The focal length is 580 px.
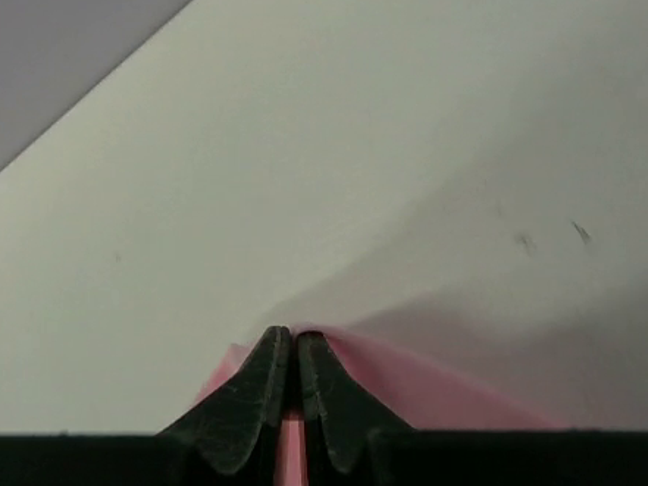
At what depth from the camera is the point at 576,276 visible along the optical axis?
172mm

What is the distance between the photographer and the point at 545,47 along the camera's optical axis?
188 millimetres

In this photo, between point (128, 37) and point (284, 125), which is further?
point (128, 37)

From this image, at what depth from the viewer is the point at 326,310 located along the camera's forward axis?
209mm

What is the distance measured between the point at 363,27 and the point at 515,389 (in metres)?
0.14

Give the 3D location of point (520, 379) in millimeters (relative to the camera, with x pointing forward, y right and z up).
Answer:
(174, 59, -41)

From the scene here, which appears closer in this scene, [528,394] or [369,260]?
[528,394]

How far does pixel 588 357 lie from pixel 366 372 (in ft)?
0.22

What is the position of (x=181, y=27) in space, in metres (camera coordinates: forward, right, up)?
(0.268, -0.066, 0.100)

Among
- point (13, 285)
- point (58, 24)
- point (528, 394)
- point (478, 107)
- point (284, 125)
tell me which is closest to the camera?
point (528, 394)

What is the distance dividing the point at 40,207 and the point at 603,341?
0.27 metres

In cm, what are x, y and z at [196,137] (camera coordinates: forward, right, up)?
(25.3, -5.6, 4.6)

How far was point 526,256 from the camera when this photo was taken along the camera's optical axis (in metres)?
0.18

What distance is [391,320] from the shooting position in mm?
197

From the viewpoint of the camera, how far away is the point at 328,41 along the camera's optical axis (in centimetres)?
22.7

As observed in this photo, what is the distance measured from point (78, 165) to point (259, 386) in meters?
0.23

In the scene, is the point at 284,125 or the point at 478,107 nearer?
the point at 478,107

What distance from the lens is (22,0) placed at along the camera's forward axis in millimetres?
241

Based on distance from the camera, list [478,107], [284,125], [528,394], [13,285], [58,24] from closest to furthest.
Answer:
[528,394], [478,107], [284,125], [58,24], [13,285]

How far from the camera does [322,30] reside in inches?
9.04

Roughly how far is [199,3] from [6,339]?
20.1 cm

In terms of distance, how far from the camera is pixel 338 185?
0.703 feet

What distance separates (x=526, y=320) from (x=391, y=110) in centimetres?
8.6
